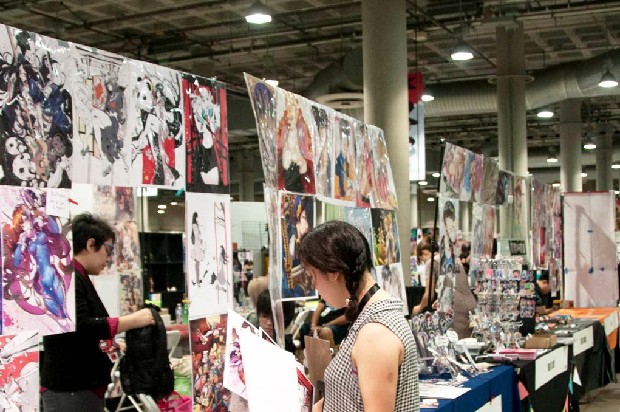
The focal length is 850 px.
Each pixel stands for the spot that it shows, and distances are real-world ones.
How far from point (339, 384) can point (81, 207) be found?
2.11m

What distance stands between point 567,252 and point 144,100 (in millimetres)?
8346

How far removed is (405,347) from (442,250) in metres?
3.72

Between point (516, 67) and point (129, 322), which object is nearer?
point (129, 322)

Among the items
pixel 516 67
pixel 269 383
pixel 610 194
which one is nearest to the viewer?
pixel 269 383

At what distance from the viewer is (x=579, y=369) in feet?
24.0

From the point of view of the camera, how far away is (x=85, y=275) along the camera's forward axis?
3035 mm

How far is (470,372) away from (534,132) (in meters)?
23.4

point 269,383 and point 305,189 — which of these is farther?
point 305,189

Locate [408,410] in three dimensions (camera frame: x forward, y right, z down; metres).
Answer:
(2.18, 0.26, 0.53)

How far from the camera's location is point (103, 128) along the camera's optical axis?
2.84 m

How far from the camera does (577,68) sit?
15566mm

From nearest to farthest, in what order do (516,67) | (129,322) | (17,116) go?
1. (17,116)
2. (129,322)
3. (516,67)

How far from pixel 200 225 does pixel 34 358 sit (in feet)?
3.20

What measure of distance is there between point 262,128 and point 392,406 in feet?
5.95

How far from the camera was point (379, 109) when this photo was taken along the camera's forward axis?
28.5ft

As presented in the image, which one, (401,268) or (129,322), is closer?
(129,322)

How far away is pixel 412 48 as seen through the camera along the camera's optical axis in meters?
16.9

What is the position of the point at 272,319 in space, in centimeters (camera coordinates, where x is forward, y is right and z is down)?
(379, -17, 51)

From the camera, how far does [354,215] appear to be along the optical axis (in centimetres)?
455

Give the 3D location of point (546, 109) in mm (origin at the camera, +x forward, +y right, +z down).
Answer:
(20078, 5507, -2215)

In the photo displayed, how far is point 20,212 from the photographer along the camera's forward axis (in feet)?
8.10

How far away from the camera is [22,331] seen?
8.09ft
